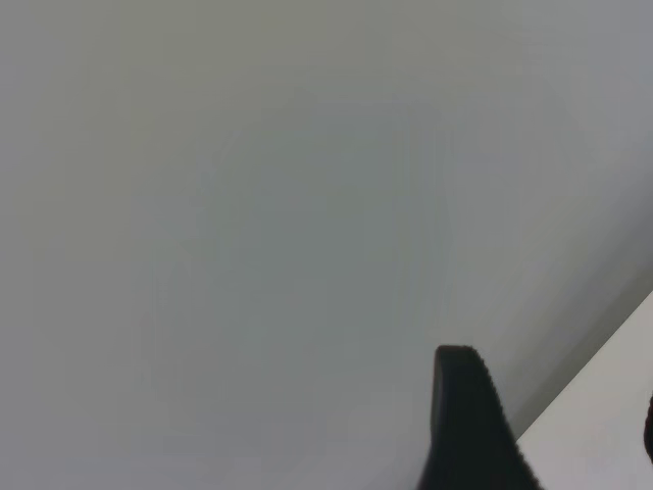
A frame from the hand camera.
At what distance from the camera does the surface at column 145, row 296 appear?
0.468 m.
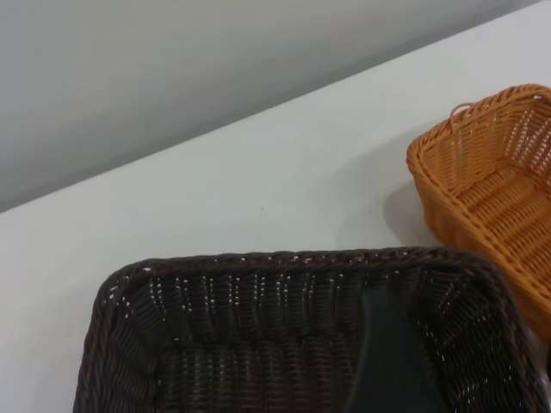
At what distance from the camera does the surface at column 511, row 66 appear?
0.735 m.
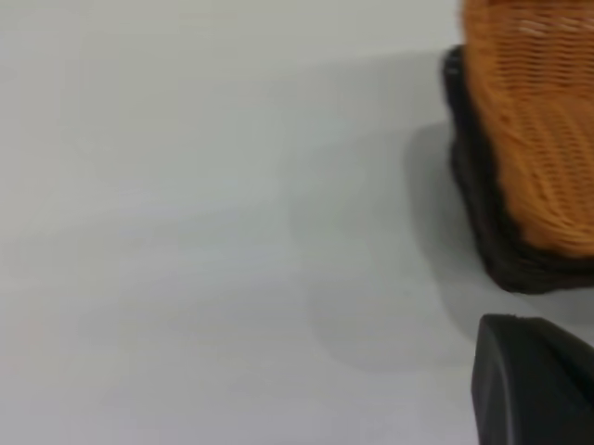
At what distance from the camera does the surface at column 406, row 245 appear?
0.469 m.
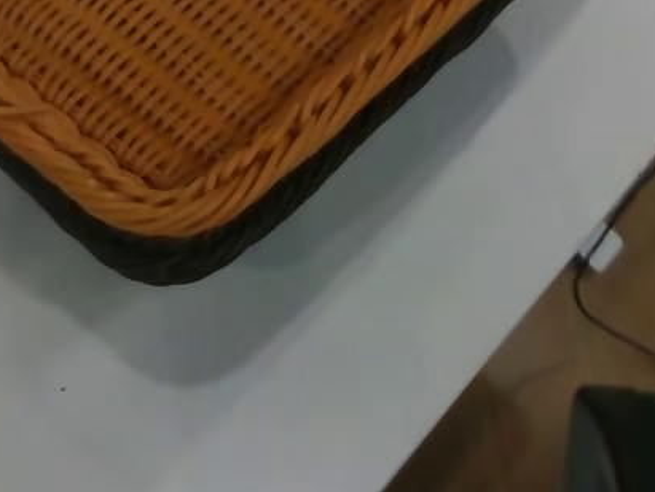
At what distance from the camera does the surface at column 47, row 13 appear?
0.420 m.
